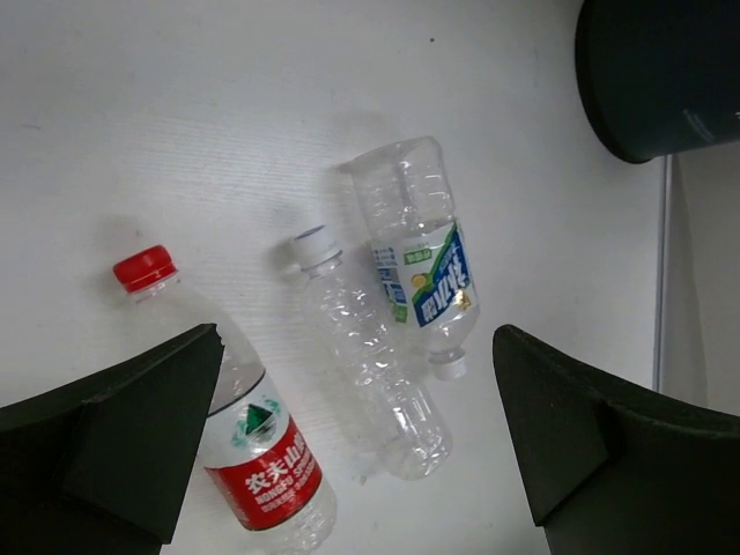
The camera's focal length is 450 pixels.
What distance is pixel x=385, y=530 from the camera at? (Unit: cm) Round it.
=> Pixel x=385, y=530 is at a depth of 40cm.
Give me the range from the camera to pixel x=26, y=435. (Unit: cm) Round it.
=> From where the picture was taken, pixel x=26, y=435 is about 7cm away.
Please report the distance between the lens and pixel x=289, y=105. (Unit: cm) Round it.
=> Measured from the camera, pixel x=289, y=105 is 34cm away.
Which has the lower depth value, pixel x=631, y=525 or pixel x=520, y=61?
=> In this photo, of pixel x=631, y=525 and pixel x=520, y=61, the one closer to the camera is pixel x=631, y=525.
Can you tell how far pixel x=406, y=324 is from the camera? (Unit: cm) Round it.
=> Relative to the camera, pixel x=406, y=324 sits at a depth of 36cm.
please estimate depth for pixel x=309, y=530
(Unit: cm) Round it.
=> Pixel x=309, y=530 is at a depth of 30cm.
